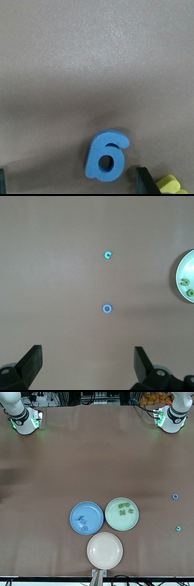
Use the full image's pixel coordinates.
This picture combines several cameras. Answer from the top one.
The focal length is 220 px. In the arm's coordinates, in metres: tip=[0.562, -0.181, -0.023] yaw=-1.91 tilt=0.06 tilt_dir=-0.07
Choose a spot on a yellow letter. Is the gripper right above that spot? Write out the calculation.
Yellow letter: pixel (170, 189)
Spot straight below the gripper: (70, 171)
Offset right in the image ≈ 0.067 m
Offset up in the image ≈ -0.005 m
Image right, in the arm's axes = (cos(yaw), sin(yaw)) = (cos(-1.91), sin(-1.91)) = (-0.333, -0.943)
Image up, in the arm's axes = (-sin(yaw), cos(yaw)) = (0.943, -0.333)
Move = offset right * image right + offset up * image up = 0.067 * (-0.333, -0.943) + (-0.005) * (0.943, -0.333) = (-0.027, -0.062) m
New position = tip + move = (0.562, -0.181) + (-0.027, -0.062) = (0.535, -0.243) m
Length of the move = sqrt((-0.027)^2 + (-0.062)^2) = 0.068 m
Lined up (within 0.02 m)? 0.068 >= 0.02, so no
